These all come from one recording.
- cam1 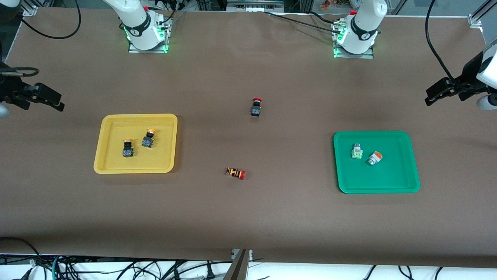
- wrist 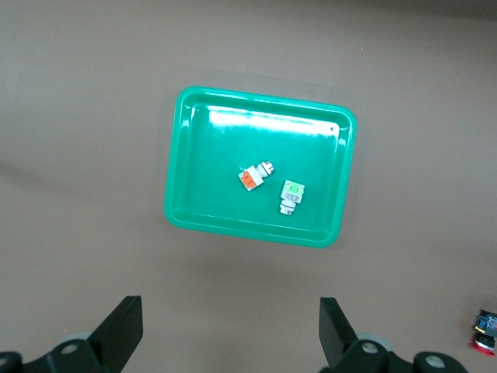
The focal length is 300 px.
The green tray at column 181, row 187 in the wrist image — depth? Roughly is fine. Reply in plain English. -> The camera sees the green tray at column 181, row 187 in the wrist image at a depth of 58 cm.
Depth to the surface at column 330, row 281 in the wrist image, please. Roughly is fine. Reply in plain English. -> The surface at column 330, row 281 in the wrist image appears at a camera distance of 60 cm.
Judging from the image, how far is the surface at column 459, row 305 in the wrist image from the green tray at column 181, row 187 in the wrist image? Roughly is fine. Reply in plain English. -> In the real scene, the surface at column 459, row 305 in the wrist image and the green tray at column 181, row 187 in the wrist image are separated by 60 cm, point to point.
